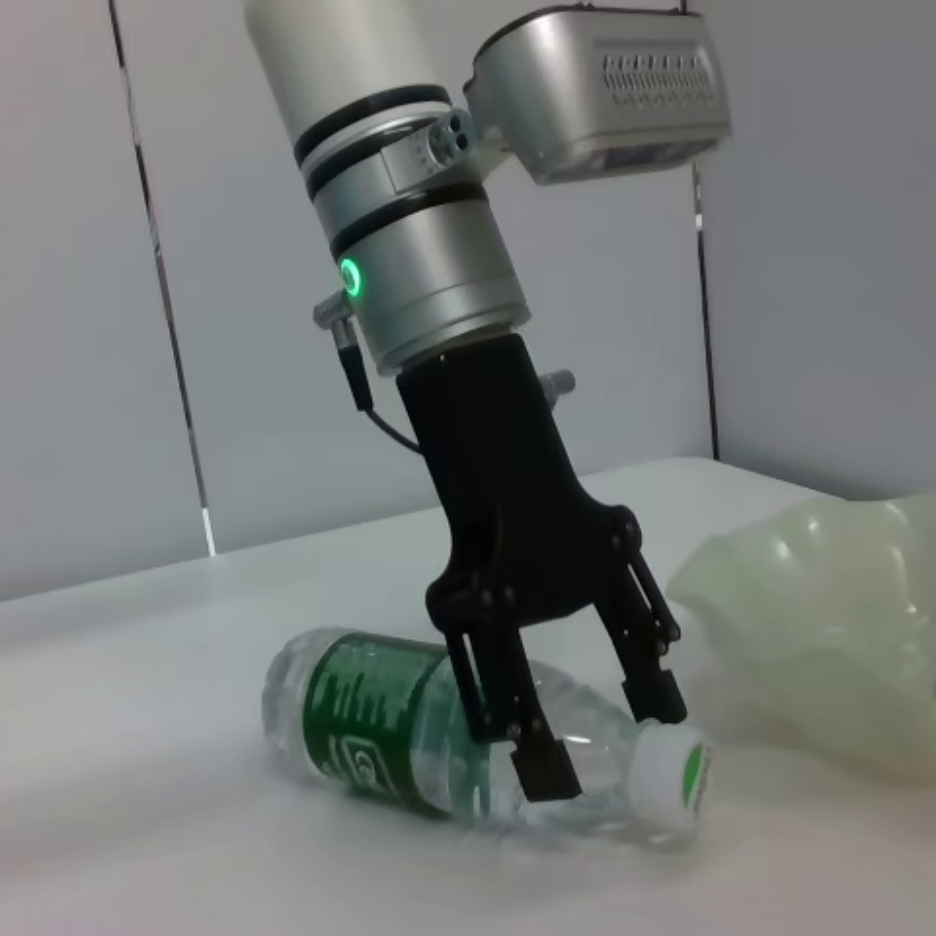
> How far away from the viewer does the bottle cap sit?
38.3 centimetres
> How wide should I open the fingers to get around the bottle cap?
2.5 centimetres
